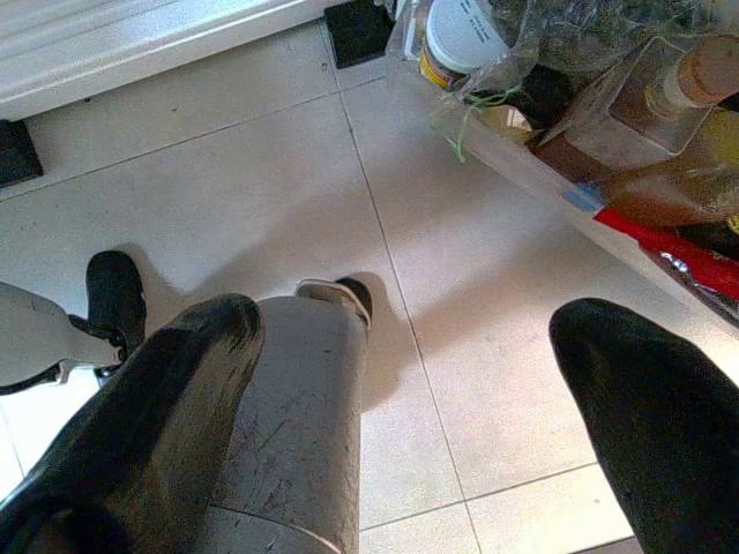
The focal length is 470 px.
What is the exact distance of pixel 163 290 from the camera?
0.641 m

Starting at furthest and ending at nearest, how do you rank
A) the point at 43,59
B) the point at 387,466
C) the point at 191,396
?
the point at 387,466
the point at 43,59
the point at 191,396

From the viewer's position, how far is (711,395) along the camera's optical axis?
6.3 centimetres

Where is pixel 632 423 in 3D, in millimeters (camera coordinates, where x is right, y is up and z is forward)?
(42, -24, 74)

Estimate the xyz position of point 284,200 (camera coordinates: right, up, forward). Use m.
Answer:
(-0.116, 0.097, 0.630)

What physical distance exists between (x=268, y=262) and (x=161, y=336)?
0.568 metres

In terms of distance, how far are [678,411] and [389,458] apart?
634mm

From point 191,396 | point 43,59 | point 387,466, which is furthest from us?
point 387,466

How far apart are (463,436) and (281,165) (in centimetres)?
44.5

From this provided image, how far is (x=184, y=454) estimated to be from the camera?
0.219 feet

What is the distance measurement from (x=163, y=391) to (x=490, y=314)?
600 millimetres

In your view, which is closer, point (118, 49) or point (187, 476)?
point (187, 476)

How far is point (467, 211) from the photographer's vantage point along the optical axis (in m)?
0.624

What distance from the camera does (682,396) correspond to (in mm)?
64

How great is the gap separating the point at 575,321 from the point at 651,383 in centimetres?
2.4

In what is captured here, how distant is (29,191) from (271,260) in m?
0.343

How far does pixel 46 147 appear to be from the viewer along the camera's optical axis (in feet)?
2.052

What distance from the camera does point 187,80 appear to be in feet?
2.018

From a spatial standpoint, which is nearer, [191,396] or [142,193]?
[191,396]

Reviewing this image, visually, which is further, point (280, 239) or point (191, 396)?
point (280, 239)

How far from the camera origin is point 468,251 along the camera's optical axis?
24.71 inches

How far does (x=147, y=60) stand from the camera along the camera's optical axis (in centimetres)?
56.2

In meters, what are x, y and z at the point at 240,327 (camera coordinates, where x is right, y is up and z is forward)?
(-0.025, -0.011, 0.090)
